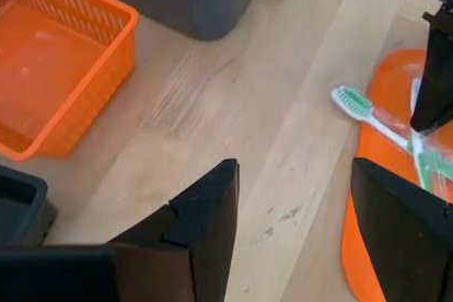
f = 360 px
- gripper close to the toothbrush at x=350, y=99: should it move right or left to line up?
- Right
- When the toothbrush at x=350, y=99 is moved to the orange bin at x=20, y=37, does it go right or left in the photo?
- Left
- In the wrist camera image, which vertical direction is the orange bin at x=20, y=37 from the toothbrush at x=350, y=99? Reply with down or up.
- Up
